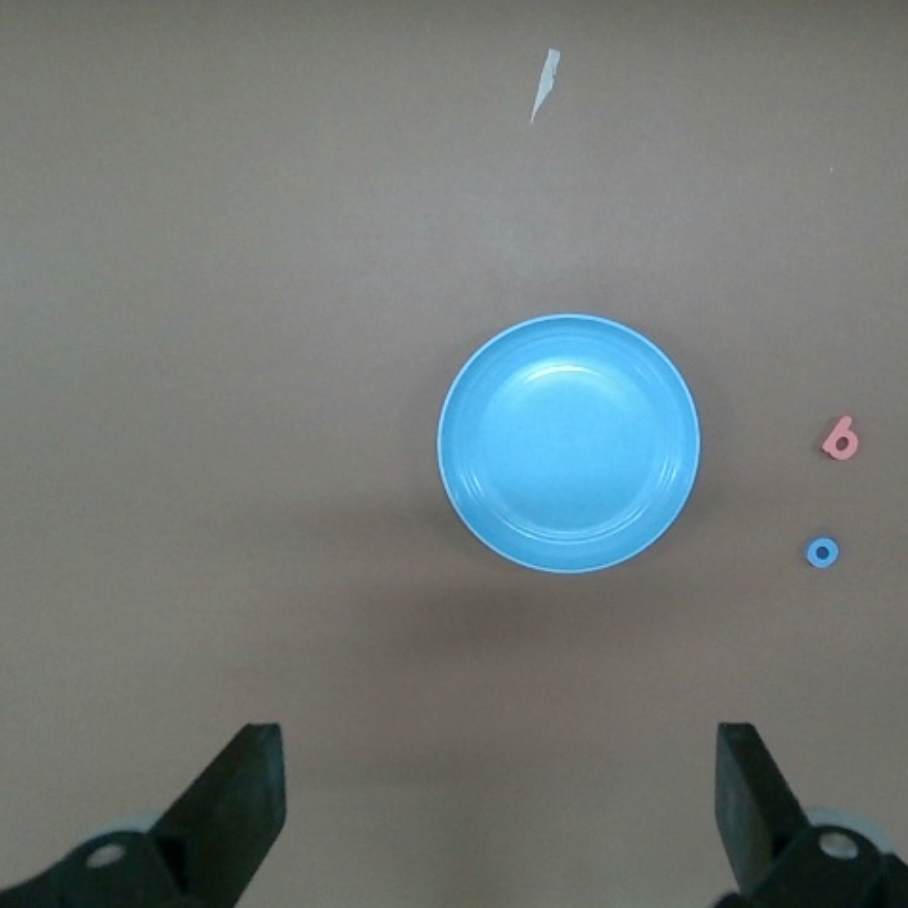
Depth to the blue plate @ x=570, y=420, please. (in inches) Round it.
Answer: approximately 22 inches
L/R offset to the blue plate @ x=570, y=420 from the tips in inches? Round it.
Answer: right by 1 inch
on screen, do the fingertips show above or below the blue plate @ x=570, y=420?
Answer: below
